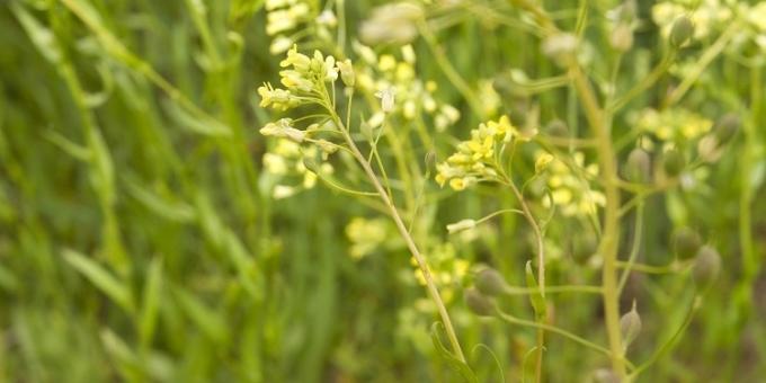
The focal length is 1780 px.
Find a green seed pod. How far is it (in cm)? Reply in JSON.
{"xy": [630, 326], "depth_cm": 35.6}
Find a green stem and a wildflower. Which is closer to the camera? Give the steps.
Green stem: at (609, 213), depth ~ 35.6 cm
Wildflower: at (673, 124), depth ~ 48.9 cm
Compare the depths: 35.6 < 48.9
Answer: green stem
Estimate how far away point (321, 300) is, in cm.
58.4
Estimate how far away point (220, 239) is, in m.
0.507
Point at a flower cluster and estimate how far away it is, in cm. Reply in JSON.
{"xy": [400, 88], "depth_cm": 43.3}
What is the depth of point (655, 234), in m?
0.638
